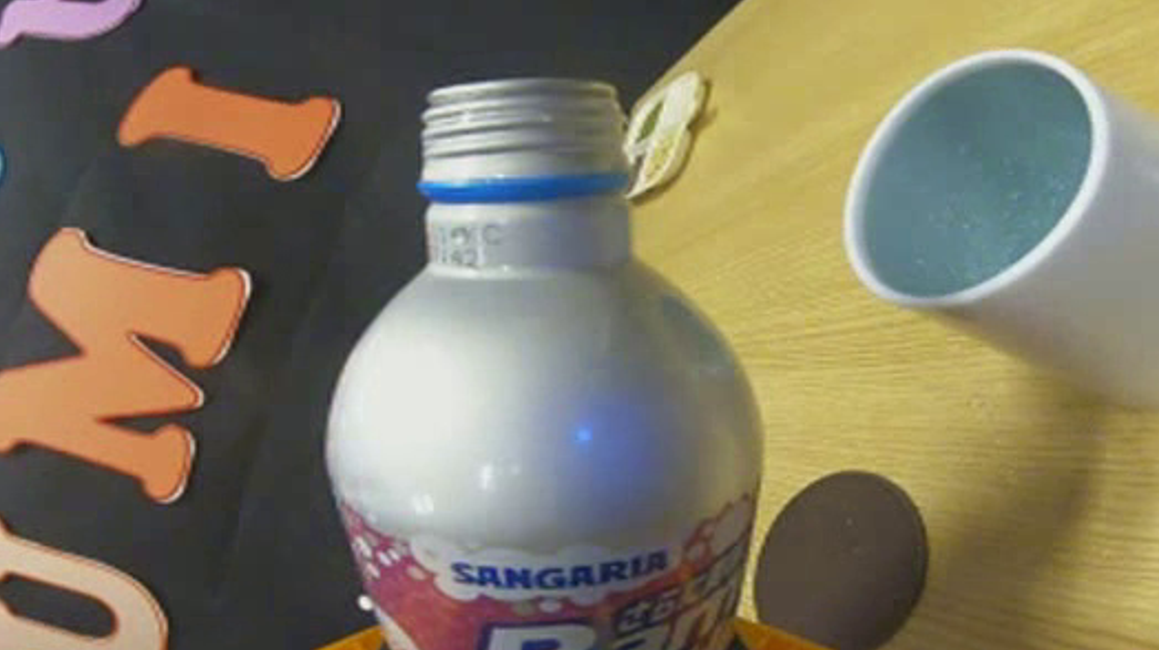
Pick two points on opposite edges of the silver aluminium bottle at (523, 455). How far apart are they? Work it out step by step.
True size ≈ 5.7 cm
Edge pixels: (341, 513), (747, 386)
Size in the image = √((747 - 341)² + (513 - 386)²) = 425 px
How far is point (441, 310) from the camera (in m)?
0.09
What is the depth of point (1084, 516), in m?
0.12
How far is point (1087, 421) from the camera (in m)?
0.12
